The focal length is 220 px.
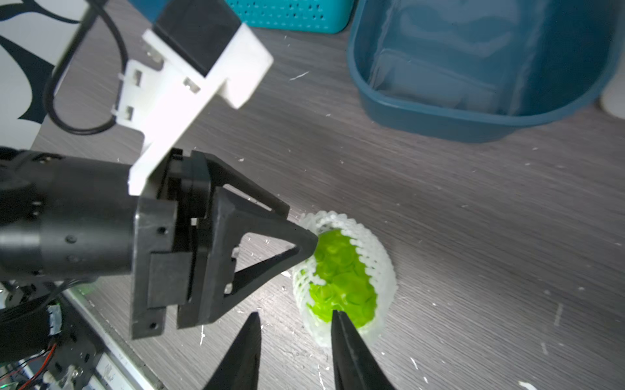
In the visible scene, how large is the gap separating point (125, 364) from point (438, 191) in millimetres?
404

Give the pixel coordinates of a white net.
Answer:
[380, 266]

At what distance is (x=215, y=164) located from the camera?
15.1 cm

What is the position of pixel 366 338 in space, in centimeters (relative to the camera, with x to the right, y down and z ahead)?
(4.6, 9.2, 15.1)

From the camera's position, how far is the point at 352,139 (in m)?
0.231

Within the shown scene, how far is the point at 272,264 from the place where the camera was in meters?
0.136

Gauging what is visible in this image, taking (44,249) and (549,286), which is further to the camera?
(549,286)

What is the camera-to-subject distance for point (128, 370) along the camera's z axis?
10.57 inches

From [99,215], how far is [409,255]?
219mm

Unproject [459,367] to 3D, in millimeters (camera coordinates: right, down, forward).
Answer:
(129, 130, 178)

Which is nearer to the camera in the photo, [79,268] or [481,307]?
[79,268]

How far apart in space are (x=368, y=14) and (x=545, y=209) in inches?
8.23

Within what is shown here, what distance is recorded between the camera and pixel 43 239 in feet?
0.290

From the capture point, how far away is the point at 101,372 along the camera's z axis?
278 mm

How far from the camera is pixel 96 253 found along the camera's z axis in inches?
3.77

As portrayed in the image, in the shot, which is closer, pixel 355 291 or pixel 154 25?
pixel 154 25

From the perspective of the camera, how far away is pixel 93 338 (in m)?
0.284

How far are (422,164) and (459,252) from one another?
7.9 cm
